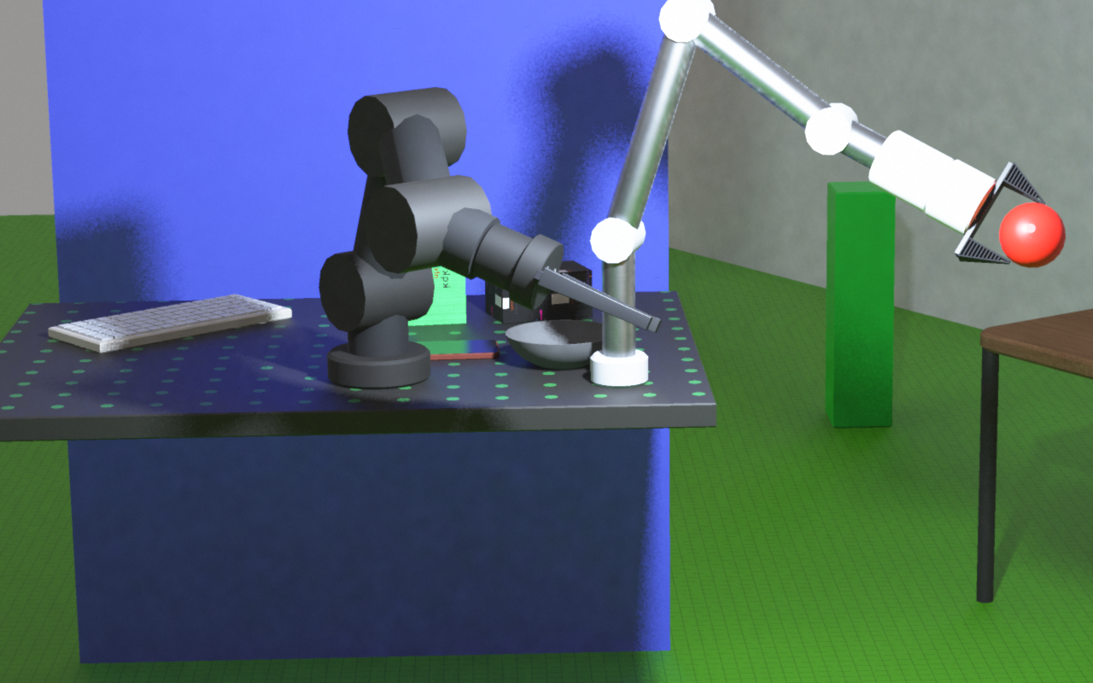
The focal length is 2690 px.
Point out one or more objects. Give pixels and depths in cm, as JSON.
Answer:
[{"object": "bowl", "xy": [557, 342], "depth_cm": 343.2}]

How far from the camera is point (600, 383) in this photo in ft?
10.693

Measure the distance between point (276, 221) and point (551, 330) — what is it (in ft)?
2.605

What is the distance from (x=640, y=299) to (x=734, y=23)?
3450 mm

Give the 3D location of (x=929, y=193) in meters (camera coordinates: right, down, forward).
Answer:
(0.443, -0.171, 3.111)

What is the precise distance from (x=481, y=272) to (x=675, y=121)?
4.488 metres

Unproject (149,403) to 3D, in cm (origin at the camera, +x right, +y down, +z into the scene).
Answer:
(-47.5, 7.4, 321.6)

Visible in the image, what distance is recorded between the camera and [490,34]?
13.242 ft

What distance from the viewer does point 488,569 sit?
4.226m

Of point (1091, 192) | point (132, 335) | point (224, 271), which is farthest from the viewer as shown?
point (1091, 192)

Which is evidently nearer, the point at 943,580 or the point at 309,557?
the point at 309,557

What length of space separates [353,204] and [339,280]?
2.744 feet

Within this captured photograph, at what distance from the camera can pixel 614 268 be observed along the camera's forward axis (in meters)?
3.234

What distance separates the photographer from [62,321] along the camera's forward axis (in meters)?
3.663

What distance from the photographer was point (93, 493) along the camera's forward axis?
4.182m

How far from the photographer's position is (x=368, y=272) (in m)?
3.239

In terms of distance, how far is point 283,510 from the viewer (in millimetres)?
4196

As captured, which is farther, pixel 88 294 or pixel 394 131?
pixel 88 294
